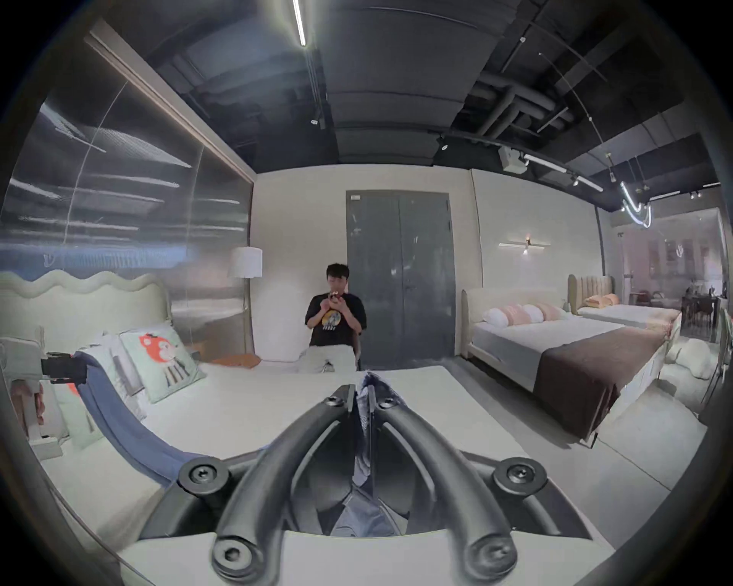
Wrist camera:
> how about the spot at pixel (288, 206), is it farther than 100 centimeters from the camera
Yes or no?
Yes
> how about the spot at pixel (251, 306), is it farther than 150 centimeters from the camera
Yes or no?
Yes
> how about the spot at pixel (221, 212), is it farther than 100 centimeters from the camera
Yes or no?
Yes
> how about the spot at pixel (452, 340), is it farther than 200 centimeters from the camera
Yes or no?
Yes
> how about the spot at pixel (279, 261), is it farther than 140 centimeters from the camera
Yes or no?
Yes
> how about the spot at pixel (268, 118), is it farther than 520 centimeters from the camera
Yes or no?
No
